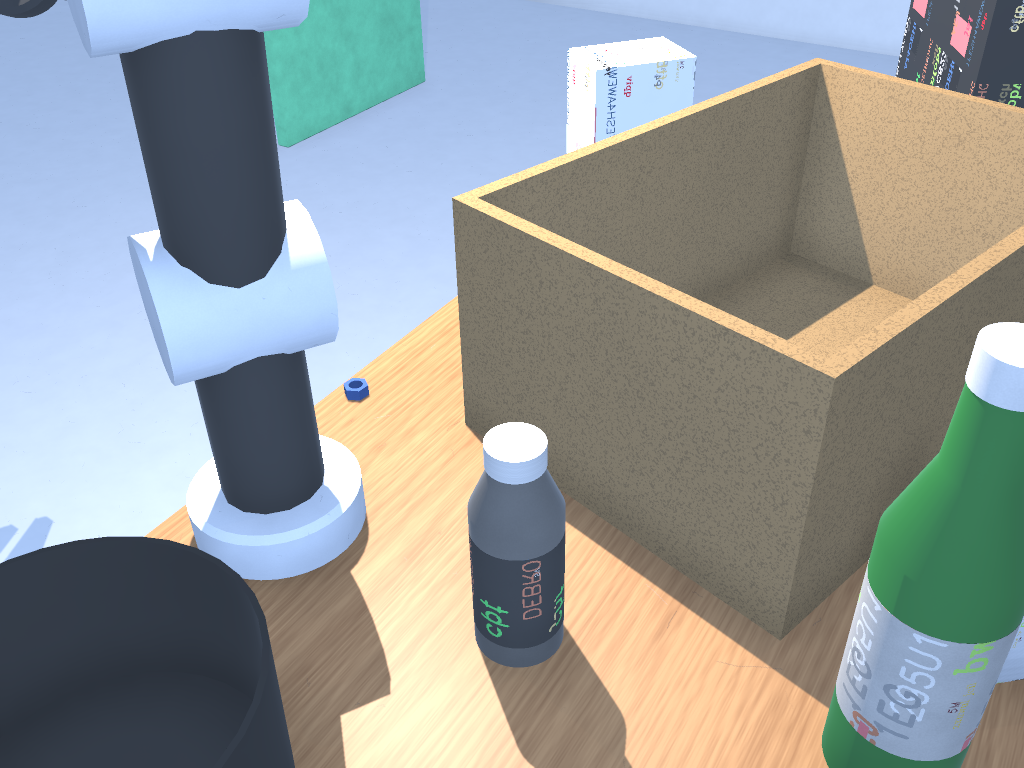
For this image, determine the depth of the nut at (356, 389). Answer in centimetres.
Looks like 70.2 cm.
For my depth test, please say which of pixel (495, 503) and the bottle at (941, 584) is the farther object.
It would be pixel (495, 503).
How far do you reckon the nut at (356, 389) is from the bottle at (941, 584), in centimetres?
Just about 43.9 cm.
